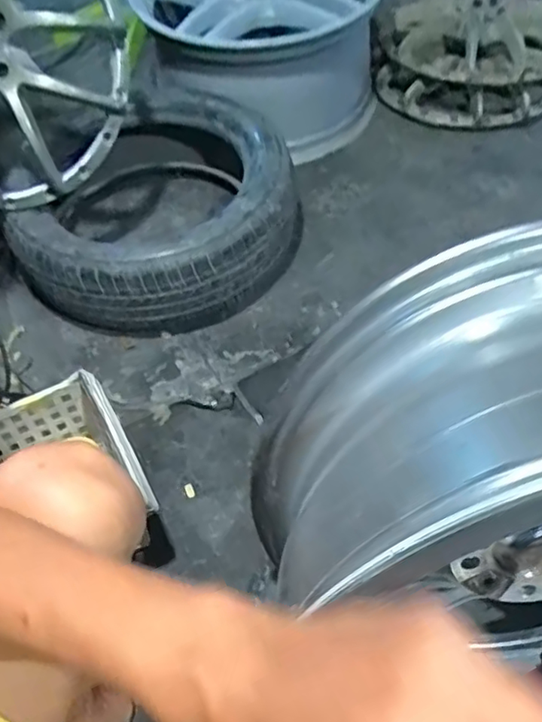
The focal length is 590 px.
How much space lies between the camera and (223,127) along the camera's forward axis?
1226 millimetres

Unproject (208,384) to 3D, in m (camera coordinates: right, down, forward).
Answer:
(-0.104, 0.048, 0.990)

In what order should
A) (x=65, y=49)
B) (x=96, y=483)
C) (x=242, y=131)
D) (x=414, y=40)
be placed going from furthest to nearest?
(x=65, y=49)
(x=414, y=40)
(x=242, y=131)
(x=96, y=483)

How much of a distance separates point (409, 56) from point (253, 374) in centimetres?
87.5

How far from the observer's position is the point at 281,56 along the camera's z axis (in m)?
1.278

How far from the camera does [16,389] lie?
98.7 centimetres

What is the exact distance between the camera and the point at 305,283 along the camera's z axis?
3.707ft

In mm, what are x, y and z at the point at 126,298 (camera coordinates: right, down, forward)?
(-236, -91, 984)

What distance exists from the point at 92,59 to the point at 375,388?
5.469ft

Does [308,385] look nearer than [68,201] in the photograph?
Yes

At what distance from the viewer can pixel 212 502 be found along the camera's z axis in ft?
2.758

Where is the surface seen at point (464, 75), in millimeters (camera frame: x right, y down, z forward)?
(413, -590, 1402)

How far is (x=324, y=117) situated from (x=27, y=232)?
70.3cm

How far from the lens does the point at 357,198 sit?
1246 mm

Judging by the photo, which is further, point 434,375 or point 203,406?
point 203,406

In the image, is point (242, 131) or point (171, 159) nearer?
point (242, 131)

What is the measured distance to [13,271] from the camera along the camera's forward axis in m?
1.176

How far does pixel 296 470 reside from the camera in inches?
18.17

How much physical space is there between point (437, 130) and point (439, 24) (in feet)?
0.685

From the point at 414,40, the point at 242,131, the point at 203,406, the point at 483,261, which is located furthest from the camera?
the point at 414,40

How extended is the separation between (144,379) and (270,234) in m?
0.327

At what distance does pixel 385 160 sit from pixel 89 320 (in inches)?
28.09

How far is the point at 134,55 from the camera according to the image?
168.6 cm
